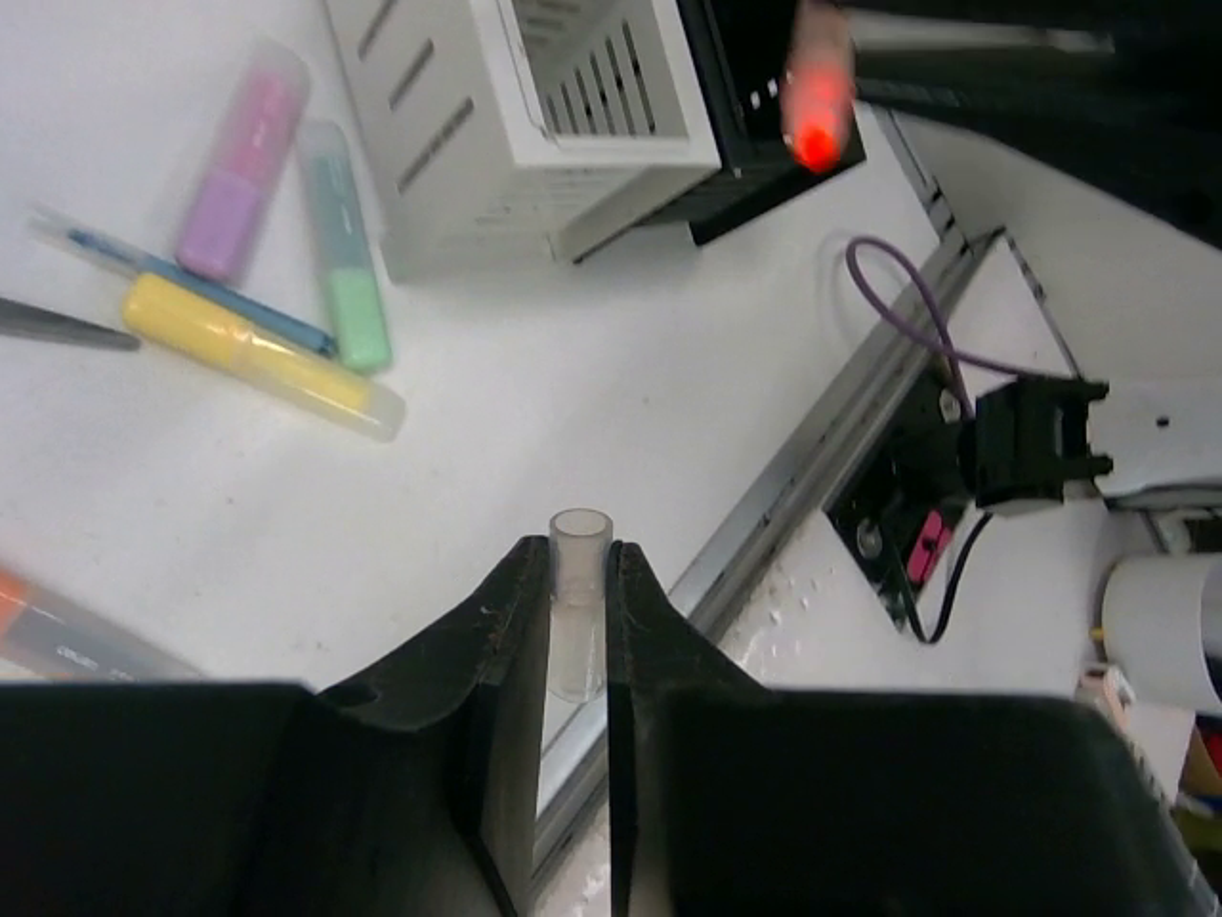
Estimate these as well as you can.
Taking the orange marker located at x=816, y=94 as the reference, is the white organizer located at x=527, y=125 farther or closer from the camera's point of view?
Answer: Farther
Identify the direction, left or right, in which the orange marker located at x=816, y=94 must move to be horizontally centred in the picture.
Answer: Left
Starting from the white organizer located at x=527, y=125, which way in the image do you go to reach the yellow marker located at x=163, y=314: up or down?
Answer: Down
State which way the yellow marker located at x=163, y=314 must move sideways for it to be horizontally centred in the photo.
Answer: Right
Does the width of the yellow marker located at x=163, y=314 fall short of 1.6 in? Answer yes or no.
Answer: Yes
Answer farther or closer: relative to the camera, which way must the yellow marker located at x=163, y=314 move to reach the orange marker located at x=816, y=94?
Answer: Closer
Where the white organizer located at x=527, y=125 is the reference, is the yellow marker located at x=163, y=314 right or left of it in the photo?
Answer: Left
